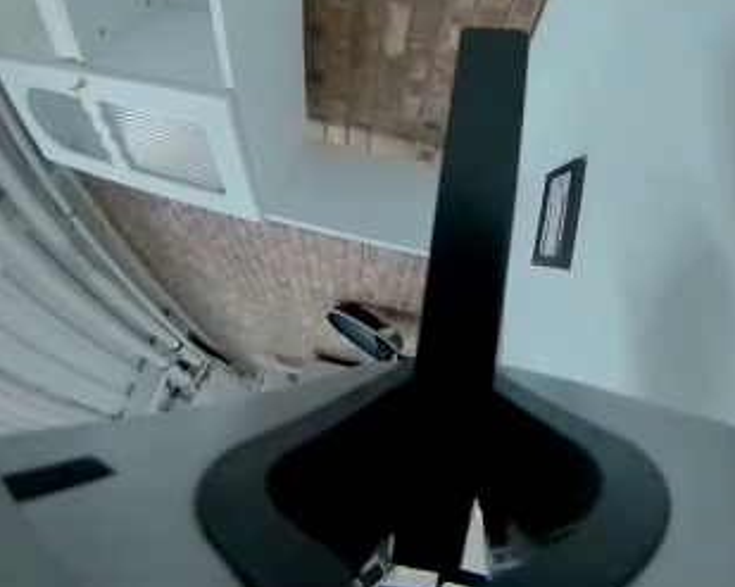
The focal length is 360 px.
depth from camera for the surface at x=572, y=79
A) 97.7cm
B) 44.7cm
B)
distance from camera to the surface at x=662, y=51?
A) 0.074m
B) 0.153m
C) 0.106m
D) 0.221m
D)
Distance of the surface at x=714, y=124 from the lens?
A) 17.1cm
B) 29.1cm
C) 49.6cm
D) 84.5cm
A)
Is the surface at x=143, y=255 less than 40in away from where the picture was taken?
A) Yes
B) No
B)
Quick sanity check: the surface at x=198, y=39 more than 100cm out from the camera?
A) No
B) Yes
A)
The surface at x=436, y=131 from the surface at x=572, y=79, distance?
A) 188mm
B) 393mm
B)
